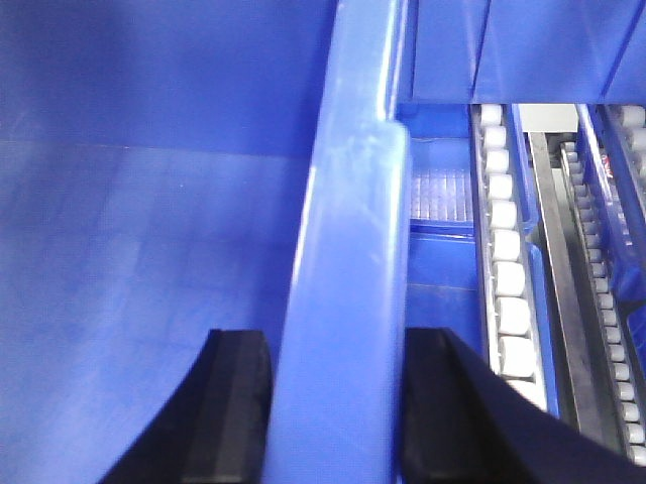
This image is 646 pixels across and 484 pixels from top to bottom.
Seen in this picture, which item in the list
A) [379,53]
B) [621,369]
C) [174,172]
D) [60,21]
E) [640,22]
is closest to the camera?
[379,53]

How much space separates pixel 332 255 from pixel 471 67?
47.4 cm

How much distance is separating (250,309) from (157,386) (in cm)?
6.0

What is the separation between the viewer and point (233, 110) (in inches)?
11.43

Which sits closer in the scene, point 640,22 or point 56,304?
point 56,304

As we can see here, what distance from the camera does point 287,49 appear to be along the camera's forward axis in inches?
9.85

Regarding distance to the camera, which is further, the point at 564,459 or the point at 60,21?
the point at 60,21

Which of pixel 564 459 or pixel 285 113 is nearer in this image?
pixel 564 459

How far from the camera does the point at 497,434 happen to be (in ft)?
0.239

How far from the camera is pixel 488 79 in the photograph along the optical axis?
20.87 inches

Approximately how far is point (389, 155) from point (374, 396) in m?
0.057

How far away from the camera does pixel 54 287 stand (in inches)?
11.33

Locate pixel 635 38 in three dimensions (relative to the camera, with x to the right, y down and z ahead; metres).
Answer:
(0.292, -0.171, 0.466)

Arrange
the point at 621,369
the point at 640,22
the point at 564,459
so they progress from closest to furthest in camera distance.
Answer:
the point at 564,459 → the point at 640,22 → the point at 621,369

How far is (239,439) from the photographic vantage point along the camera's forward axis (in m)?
0.080

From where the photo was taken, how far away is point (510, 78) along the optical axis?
525 mm

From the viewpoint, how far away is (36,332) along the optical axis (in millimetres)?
275

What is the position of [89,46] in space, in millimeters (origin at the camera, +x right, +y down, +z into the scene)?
(-117, -90, 258)

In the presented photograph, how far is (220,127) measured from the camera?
30.5 cm

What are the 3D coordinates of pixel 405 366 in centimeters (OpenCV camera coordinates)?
(1.7, 2.8, 9.9)

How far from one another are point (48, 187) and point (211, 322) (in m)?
0.145

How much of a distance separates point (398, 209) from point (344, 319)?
3.0 cm

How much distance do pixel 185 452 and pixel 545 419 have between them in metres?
0.054
